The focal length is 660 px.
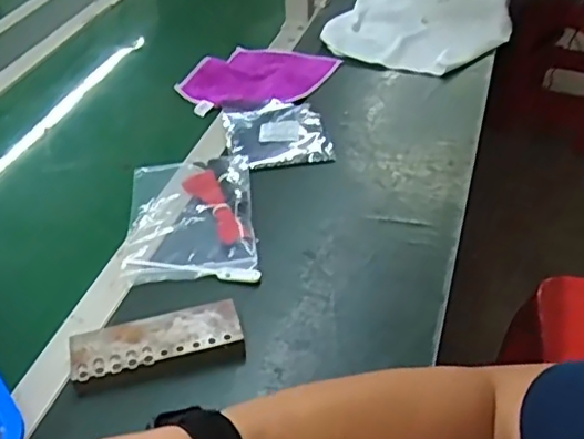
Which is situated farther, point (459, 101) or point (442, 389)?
point (459, 101)

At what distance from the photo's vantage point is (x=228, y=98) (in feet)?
2.88

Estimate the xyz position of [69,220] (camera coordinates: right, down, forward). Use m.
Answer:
(-0.254, 0.001, 0.742)

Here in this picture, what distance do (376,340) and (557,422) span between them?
10.71 inches

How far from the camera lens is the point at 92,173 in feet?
2.61

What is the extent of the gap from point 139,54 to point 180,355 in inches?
25.60

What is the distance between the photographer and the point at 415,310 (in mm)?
609

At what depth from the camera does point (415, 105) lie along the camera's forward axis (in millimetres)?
880

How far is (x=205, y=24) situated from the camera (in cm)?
112.0

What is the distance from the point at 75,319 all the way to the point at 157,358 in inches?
4.34

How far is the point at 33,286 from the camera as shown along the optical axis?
27.25 inches

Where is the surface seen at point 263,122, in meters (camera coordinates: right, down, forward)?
(-0.037, -0.123, 0.841)

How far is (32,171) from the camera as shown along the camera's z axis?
0.81 metres

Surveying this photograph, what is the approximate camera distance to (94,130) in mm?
857

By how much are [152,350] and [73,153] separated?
1.182 ft

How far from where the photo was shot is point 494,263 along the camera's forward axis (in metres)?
1.76

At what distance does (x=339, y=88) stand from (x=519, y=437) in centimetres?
64.7

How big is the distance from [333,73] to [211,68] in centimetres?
17.2

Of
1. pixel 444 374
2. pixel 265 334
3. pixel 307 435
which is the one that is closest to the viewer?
pixel 307 435

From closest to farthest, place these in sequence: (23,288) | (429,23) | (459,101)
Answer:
(23,288)
(459,101)
(429,23)

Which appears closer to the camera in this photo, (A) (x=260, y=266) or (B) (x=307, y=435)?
(B) (x=307, y=435)

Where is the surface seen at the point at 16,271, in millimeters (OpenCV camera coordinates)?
(-300, 56, 705)

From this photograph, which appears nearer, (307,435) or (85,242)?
(307,435)
